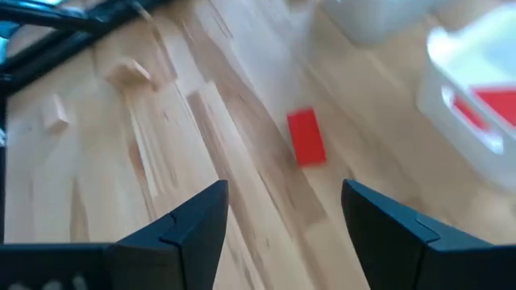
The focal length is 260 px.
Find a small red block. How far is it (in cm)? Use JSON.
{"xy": [307, 140], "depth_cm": 28.0}
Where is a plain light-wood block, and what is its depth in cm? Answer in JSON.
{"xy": [56, 122], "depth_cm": 40.2}
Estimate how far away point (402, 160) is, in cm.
26.2
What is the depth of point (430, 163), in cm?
25.4
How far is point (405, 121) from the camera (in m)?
0.28
